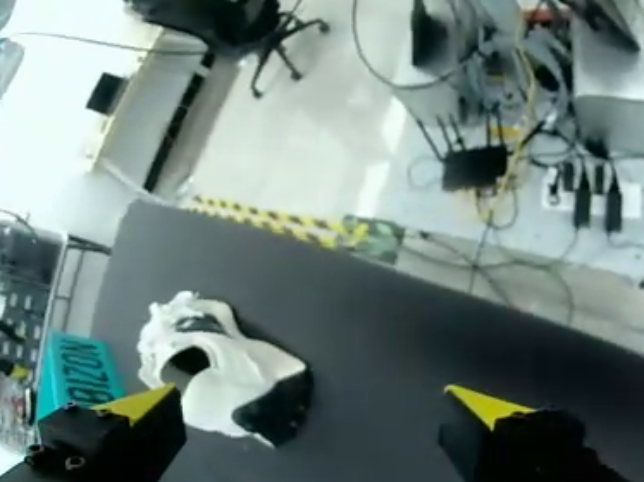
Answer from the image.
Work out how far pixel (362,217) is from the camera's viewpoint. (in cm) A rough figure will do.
135 centimetres
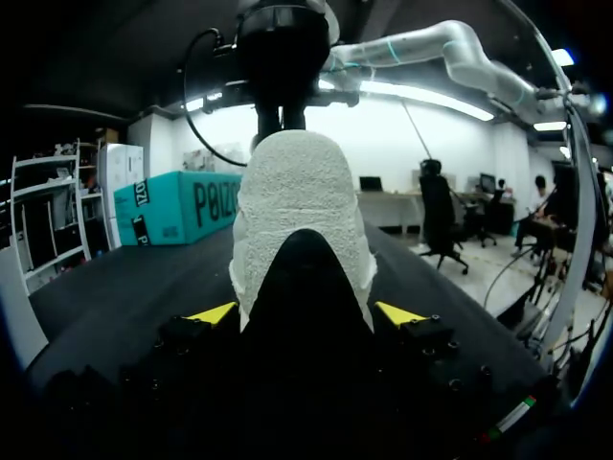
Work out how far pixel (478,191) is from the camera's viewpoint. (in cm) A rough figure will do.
282 centimetres
